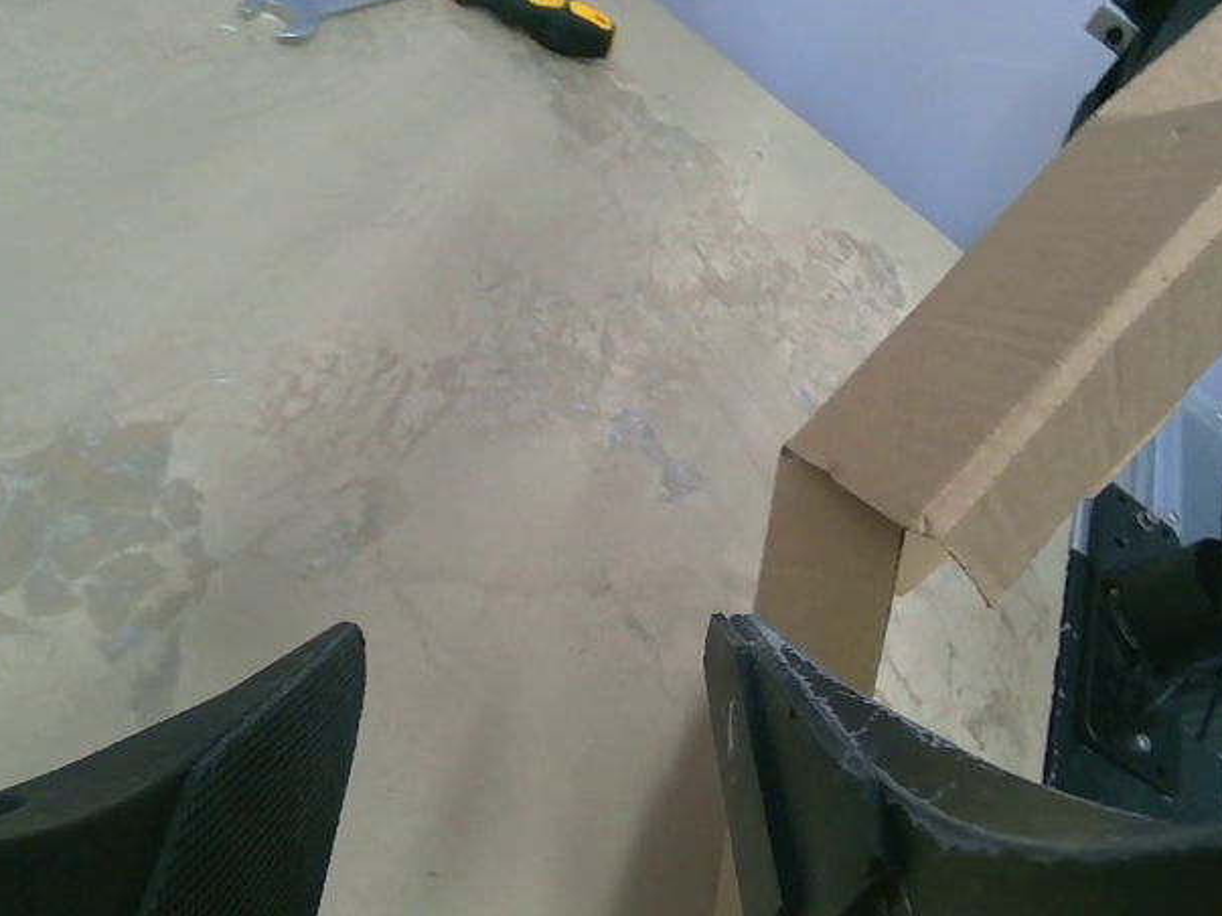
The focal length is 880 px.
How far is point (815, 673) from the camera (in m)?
0.121
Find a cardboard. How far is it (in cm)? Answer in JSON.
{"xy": [1032, 373], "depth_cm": 16.6}
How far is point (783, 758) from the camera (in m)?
0.118
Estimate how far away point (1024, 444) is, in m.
0.163
